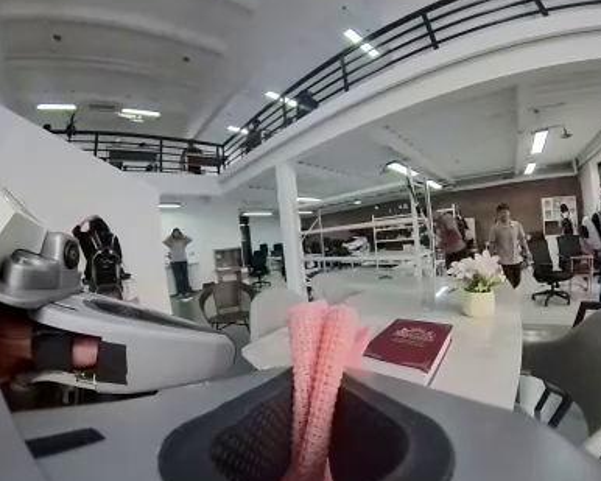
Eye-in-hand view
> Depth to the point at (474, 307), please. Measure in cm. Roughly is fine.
60 centimeters
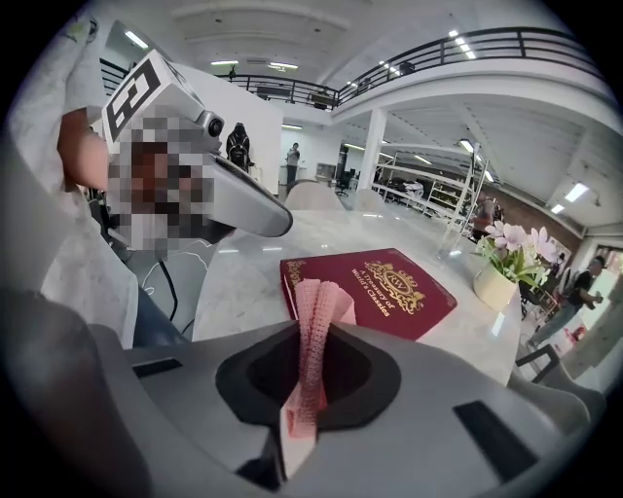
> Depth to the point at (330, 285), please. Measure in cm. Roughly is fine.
10 centimeters
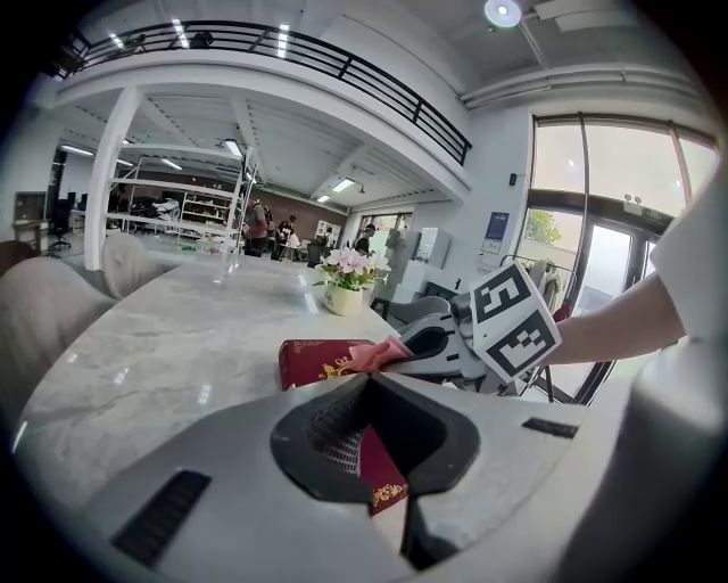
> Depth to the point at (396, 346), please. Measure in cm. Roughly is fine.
20 centimeters
